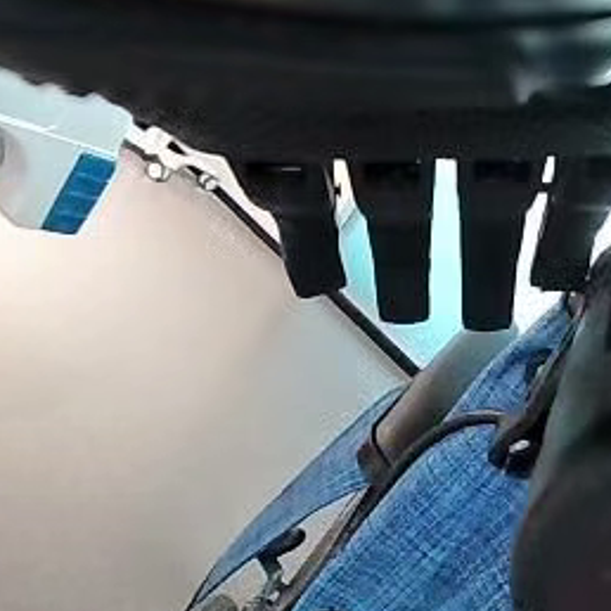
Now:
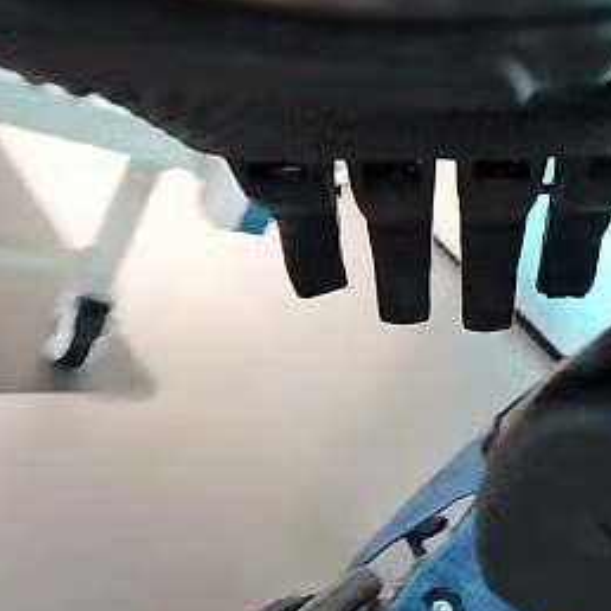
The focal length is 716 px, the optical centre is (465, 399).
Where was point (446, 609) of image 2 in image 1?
out of view
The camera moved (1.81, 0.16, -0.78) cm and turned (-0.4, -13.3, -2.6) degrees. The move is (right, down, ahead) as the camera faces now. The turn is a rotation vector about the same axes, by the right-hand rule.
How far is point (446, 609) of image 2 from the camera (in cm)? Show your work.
Same point in image 1: out of view, so can't triangulate
Depth ~ 28.4 cm
